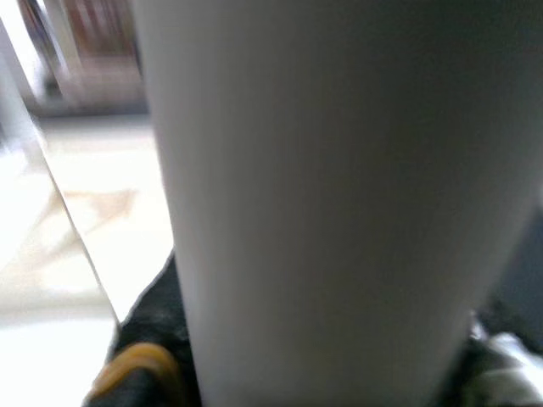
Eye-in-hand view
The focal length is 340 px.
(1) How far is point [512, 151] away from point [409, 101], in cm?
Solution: 1.6 centimeters
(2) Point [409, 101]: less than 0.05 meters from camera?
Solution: Yes
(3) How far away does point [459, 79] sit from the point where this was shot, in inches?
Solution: 1.5 inches
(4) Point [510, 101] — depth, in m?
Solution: 0.040 meters
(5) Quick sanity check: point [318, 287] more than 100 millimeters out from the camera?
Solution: No
